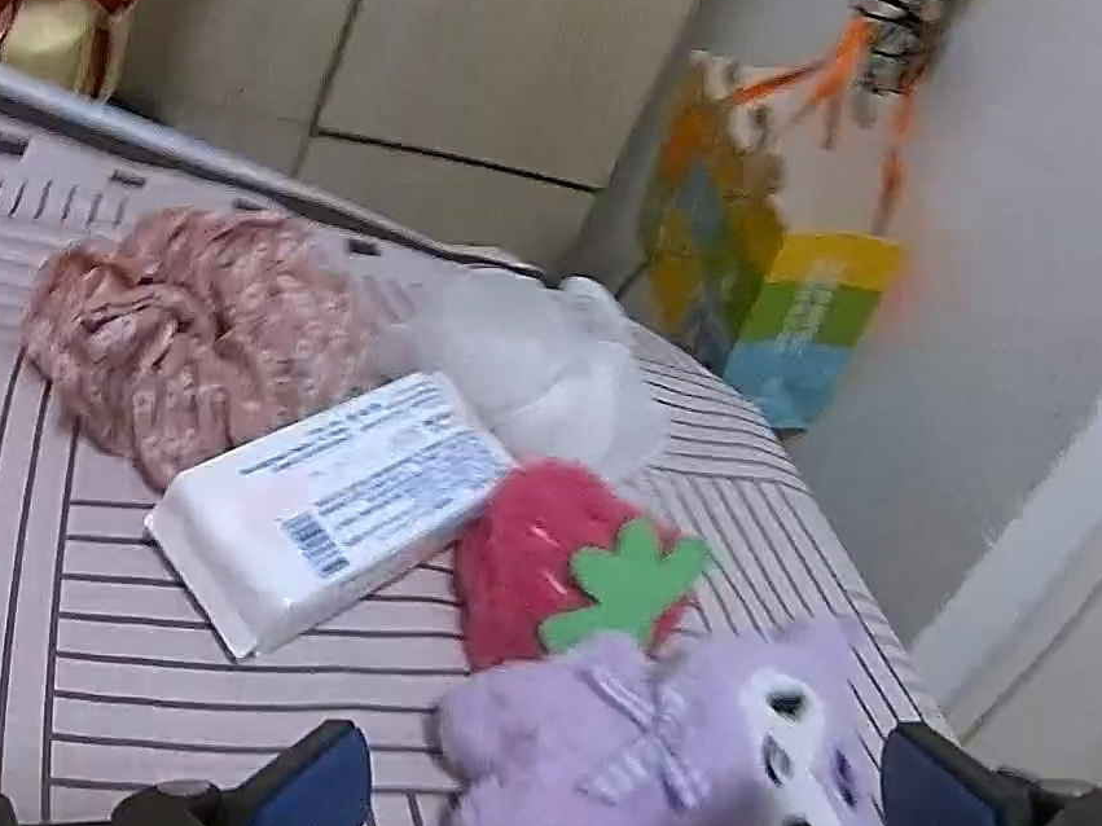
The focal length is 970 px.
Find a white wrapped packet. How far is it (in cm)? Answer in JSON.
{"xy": [338, 502], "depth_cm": 21.4}
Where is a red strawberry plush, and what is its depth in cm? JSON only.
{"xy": [558, 567], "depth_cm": 22.4}
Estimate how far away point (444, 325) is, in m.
0.270
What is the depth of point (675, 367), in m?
0.429
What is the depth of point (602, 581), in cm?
22.4
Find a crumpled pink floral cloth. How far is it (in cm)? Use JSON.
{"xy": [196, 334], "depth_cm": 22.2}
